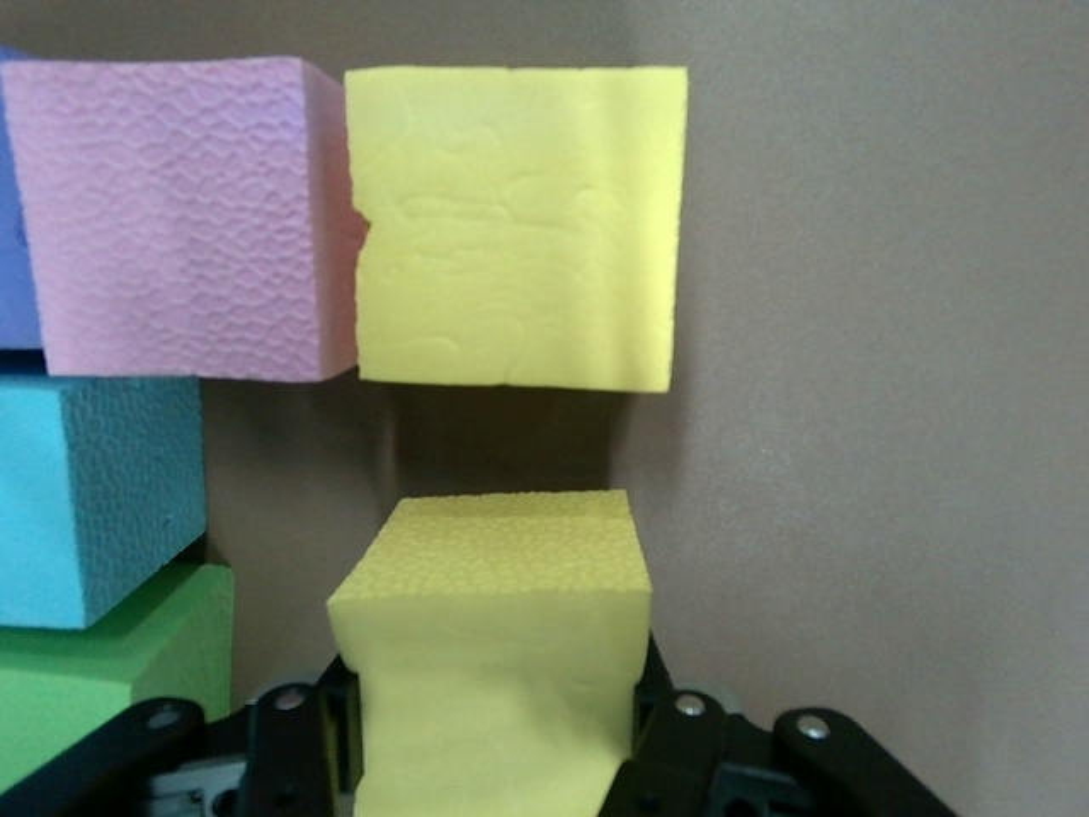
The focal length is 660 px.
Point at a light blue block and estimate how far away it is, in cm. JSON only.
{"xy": [94, 494], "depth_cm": 15.5}
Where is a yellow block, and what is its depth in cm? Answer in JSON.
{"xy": [492, 647], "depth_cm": 11.9}
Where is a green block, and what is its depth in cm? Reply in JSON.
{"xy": [111, 671], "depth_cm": 16.3}
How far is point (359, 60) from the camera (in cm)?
17.2
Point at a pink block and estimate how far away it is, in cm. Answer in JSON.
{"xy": [179, 217], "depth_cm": 12.5}
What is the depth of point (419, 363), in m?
0.130
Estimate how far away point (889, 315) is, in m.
0.174
